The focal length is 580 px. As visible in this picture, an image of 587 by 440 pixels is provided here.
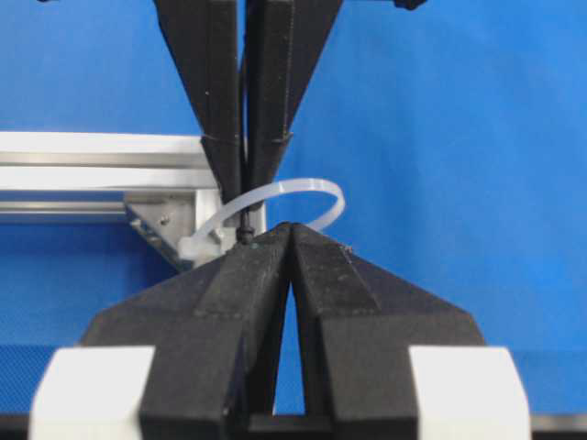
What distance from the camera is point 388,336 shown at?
71 millimetres

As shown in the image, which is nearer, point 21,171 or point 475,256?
point 21,171

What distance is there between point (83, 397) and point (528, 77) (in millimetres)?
358

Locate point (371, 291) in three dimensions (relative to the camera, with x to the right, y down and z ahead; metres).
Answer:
(0.013, 0.011, 0.088)

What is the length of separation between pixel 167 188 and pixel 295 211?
67 millimetres

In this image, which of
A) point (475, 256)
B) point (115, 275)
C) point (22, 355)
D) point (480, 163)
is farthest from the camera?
point (480, 163)

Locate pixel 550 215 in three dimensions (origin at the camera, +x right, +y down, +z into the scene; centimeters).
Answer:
(14.0, 0.0, 30.5)

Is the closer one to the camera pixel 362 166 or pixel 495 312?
pixel 495 312

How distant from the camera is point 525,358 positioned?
261mm

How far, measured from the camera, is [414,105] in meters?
0.33

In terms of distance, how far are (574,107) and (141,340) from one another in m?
0.35

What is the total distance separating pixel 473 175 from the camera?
312mm

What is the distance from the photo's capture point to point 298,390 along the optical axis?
0.791 feet

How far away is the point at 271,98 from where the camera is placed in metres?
0.18

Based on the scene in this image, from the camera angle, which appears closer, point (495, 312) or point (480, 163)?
point (495, 312)

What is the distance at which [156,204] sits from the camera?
25.0 centimetres

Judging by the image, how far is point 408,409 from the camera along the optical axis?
0.06 meters

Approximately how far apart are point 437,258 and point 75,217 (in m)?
0.17

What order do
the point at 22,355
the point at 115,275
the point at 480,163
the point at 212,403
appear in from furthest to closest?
the point at 480,163, the point at 115,275, the point at 22,355, the point at 212,403

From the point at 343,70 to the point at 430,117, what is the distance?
58mm

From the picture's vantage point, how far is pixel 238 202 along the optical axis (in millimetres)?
201

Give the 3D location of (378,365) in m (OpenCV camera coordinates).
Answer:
(0.011, 0.017, 0.067)
